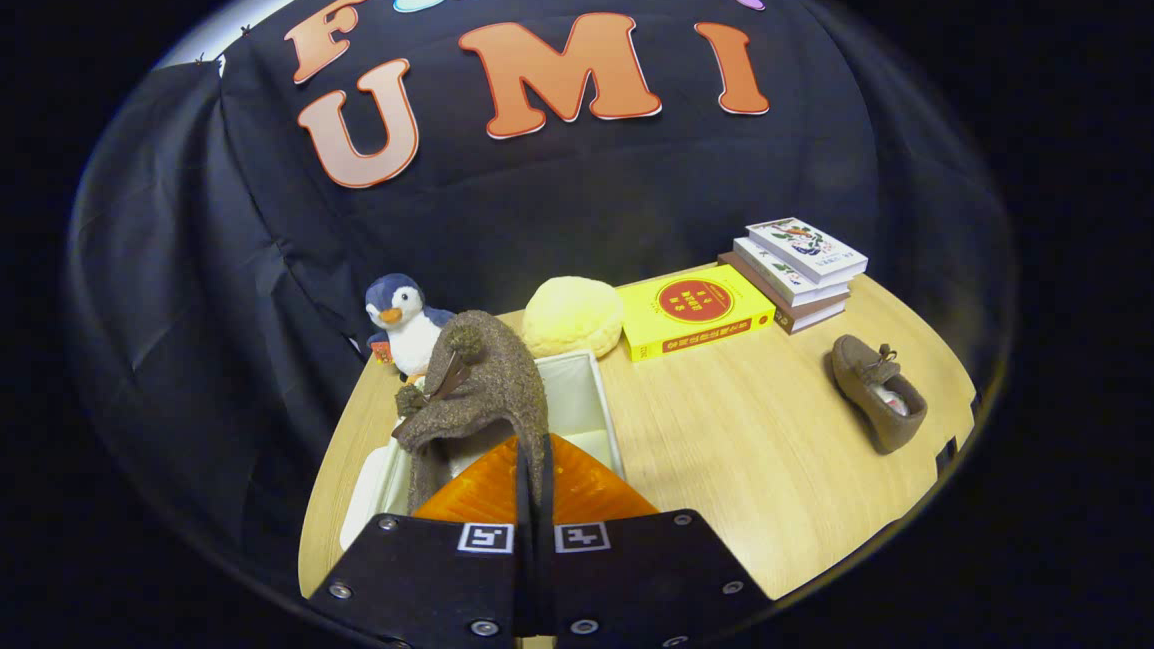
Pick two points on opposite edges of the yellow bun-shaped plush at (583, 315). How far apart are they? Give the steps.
Real span ≈ 14.9 cm
Edge pixels: (523, 317), (622, 315)
Span in pixels = √((622 − 523)² + (317 − 315)²) = 99 px
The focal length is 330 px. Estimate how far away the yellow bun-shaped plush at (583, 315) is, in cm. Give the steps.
Depth = focal length × real span / span in pixels = 330 × 14.9 / 99 = 49.7 cm
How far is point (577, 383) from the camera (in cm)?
32.1
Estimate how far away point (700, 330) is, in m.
0.46
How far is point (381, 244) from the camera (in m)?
0.73
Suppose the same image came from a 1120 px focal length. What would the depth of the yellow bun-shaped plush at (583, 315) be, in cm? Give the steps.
Depth = focal length × real span / span in pixels = 1120 × 14.9 / 99 = 168.6 cm
